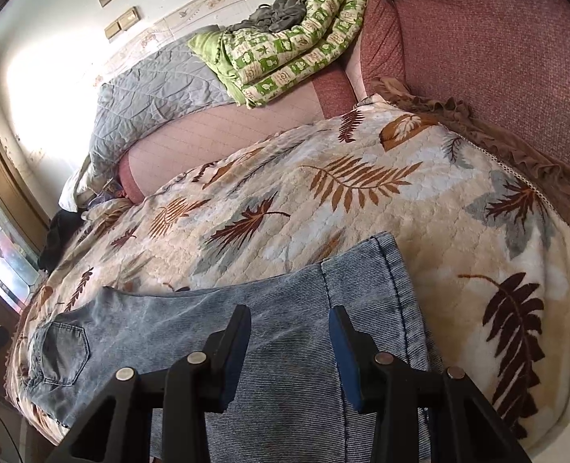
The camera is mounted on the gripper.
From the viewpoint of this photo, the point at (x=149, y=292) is 0.32 metres away.
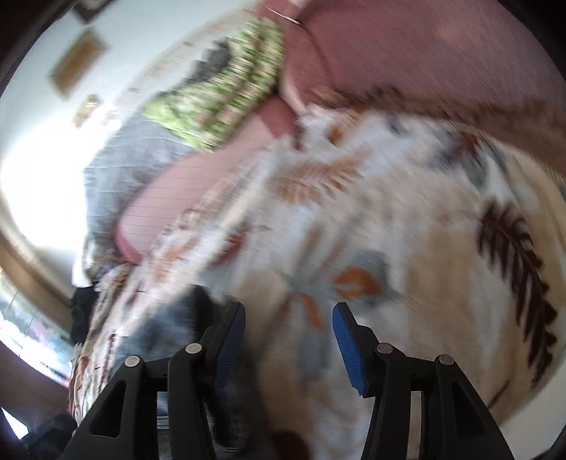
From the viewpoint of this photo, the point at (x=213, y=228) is 0.42 metres away.
